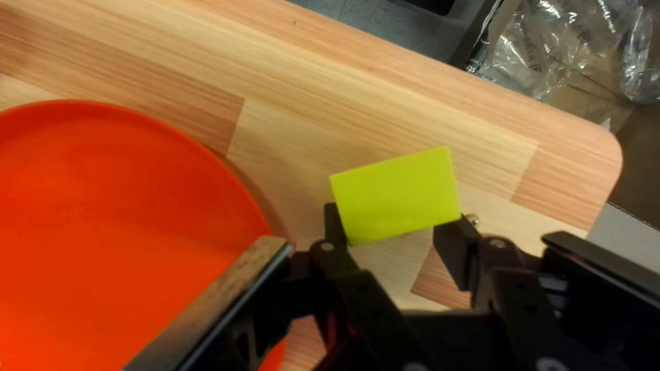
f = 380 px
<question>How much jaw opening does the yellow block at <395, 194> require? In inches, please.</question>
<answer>The yellow block at <395, 194>: about 1.1 inches.</answer>
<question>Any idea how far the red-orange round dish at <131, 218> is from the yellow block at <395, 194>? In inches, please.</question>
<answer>Roughly 5.4 inches.</answer>
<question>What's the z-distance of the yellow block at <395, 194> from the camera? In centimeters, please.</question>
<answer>14.4 centimeters or so.</answer>
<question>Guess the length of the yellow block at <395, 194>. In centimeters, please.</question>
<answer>Roughly 4.5 centimeters.</answer>
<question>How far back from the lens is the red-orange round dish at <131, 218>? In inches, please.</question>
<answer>Roughly 7.6 inches from the viewpoint.</answer>
